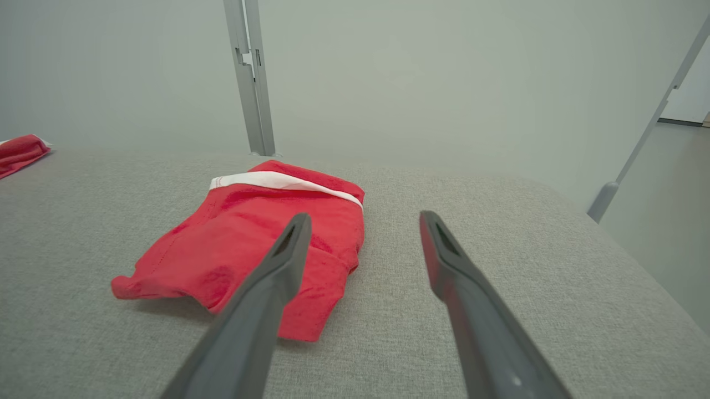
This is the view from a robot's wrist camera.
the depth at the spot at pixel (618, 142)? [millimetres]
684
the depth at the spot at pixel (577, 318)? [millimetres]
223
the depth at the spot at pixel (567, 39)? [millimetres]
577
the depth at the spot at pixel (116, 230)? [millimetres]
276
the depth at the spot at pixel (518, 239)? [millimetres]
305
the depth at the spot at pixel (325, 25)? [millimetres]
600
